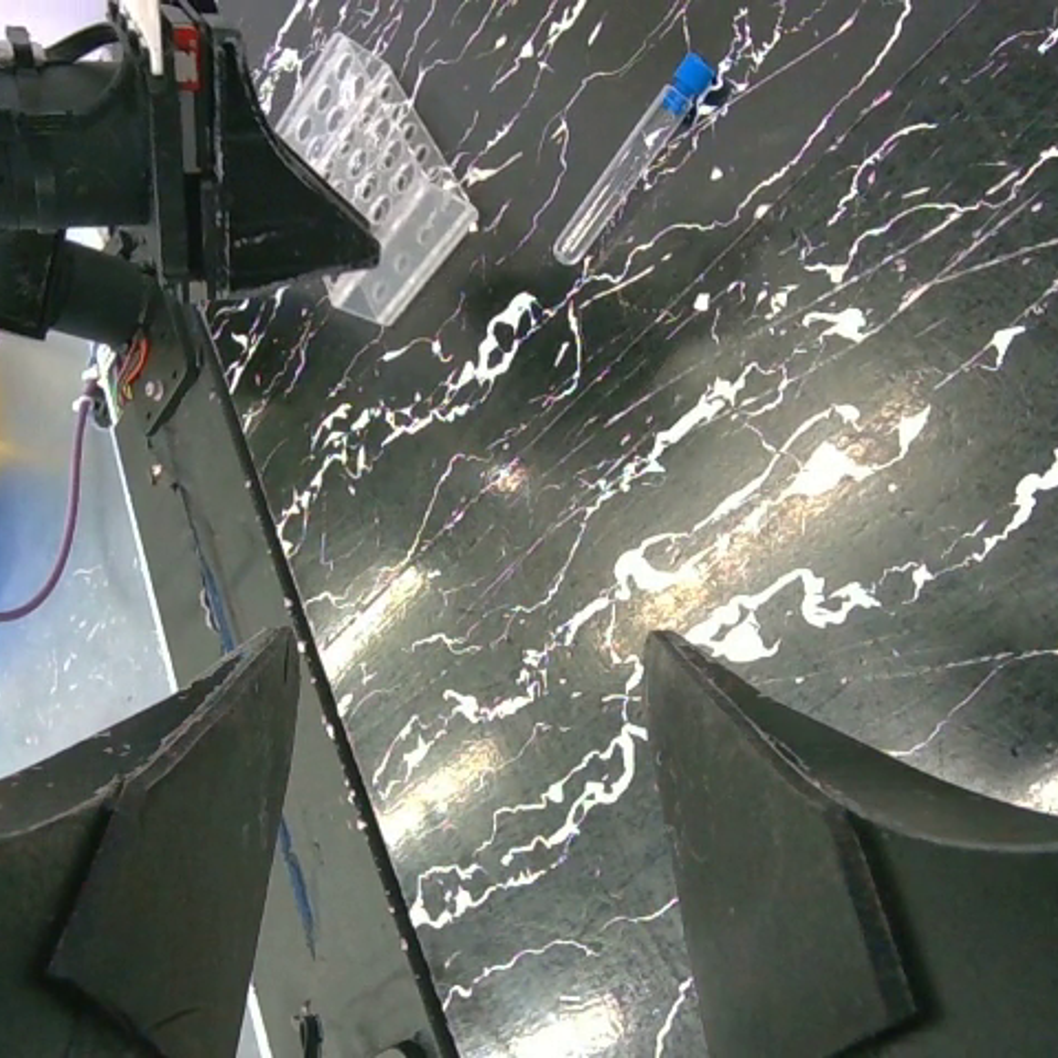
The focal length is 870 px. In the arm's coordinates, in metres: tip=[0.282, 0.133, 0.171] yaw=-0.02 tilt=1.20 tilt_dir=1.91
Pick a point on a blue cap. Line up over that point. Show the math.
Blue cap: at (693, 78)
Spot straight below the gripper: (821, 672)
Gap right in the image ≈ -0.023 m
Gap up in the image ≈ 0.218 m
Image right, in the arm's axes = (cos(yaw), sin(yaw)) = (cos(-0.02), sin(-0.02)) = (1.000, -0.020)
Image up, in the arm's axes = (-sin(yaw), cos(yaw)) = (0.020, 1.000)
Move = gap right × image right + gap up × image up = -0.023 × (1.000, -0.020) + 0.218 × (0.020, 1.000) = (-0.019, 0.218) m
Goal = tip + move = (0.282, 0.133) + (-0.019, 0.218) = (0.263, 0.351) m
Distance to move = √((-0.019)² + 0.218²) = 0.219 m
Lined up before the move (within 0.02 m)? 0.219 ≥ 0.02, so no
